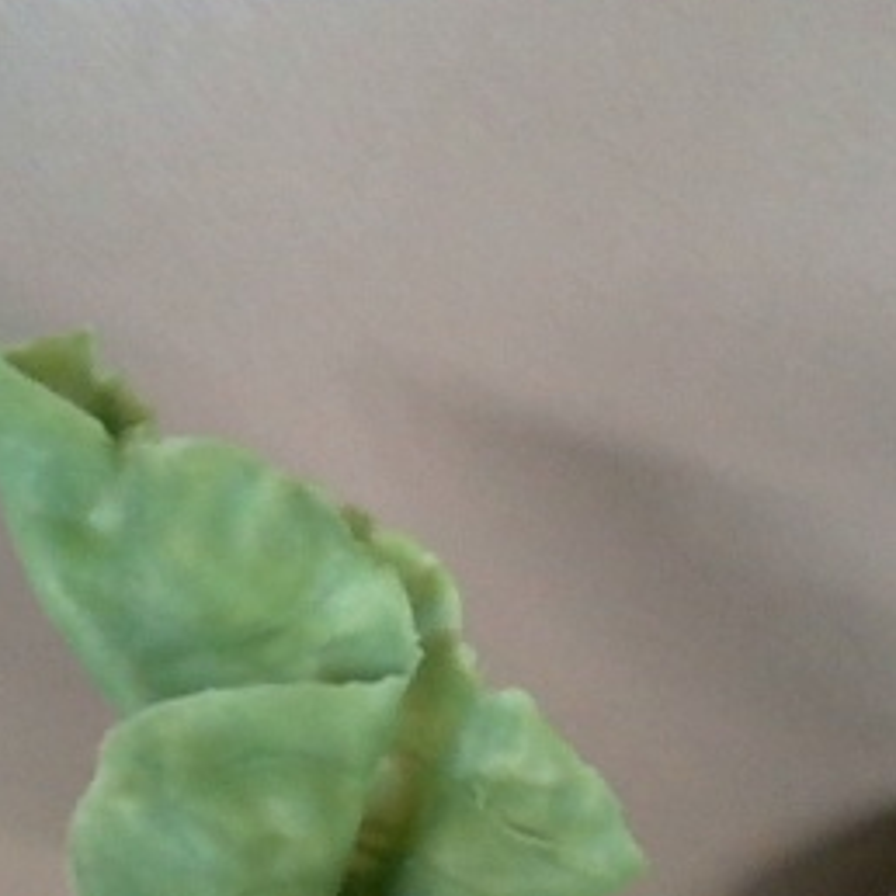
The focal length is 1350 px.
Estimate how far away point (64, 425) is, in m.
0.15
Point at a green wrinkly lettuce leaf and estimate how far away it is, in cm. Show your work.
Pixel: (331, 831)
Edge pixels: (76, 883), (386, 531)
Apparent size = √((386 - 76)² + (883 - 531)²) = 469 px
True size ≈ 5.1 cm
Depth = focal length · true size / apparent size = 1350 · 5.1 / 469 = 14.7 cm
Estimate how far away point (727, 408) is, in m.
0.26
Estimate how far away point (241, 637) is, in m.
0.15
